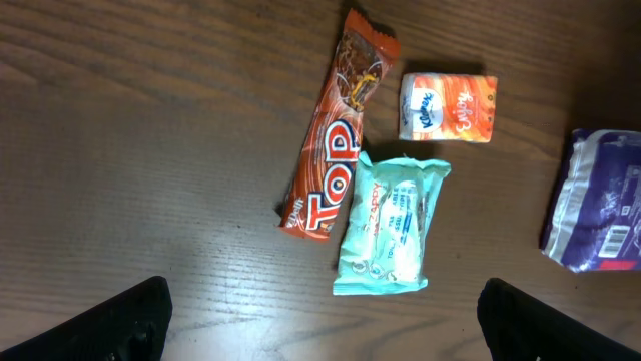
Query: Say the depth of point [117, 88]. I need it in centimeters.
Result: 22.9 centimeters
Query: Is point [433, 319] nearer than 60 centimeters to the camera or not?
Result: yes
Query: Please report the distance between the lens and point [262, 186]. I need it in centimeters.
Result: 26.8 centimeters
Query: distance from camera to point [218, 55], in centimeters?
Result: 23.7 centimeters
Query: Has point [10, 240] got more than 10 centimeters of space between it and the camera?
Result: yes
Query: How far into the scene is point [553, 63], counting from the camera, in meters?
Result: 0.290 meters
